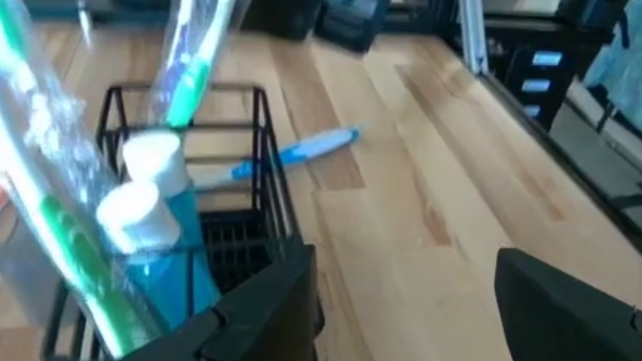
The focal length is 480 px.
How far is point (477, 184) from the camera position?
1.240 feet

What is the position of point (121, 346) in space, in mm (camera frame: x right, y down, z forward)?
(-62, 52, 155)

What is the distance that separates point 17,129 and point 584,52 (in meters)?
0.735

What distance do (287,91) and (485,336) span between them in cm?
29.9

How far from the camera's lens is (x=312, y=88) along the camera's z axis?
18.99 inches

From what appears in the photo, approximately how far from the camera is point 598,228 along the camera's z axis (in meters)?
0.347

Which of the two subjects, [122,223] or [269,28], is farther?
[269,28]

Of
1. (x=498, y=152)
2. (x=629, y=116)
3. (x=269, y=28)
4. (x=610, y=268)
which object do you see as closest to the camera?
(x=269, y=28)

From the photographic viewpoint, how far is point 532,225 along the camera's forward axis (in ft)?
1.129

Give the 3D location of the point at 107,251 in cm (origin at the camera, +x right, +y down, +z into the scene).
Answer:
(-6.7, 2.3, 15.7)

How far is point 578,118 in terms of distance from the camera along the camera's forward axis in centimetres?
233.8

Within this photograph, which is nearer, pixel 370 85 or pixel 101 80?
pixel 101 80

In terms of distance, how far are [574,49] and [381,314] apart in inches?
22.84

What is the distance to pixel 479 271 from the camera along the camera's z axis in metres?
0.302

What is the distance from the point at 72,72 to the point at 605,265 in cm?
47.4

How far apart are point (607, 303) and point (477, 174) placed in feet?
1.082

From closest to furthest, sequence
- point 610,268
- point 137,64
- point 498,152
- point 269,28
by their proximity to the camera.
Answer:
1. point 269,28
2. point 610,268
3. point 498,152
4. point 137,64

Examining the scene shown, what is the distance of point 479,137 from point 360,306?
0.234 meters

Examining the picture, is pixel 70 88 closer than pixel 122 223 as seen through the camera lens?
No

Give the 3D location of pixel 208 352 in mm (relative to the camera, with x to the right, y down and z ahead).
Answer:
(-14, 22, 63)

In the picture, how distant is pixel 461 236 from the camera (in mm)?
327

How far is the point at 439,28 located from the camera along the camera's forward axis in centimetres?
62.3

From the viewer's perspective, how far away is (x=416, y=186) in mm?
369
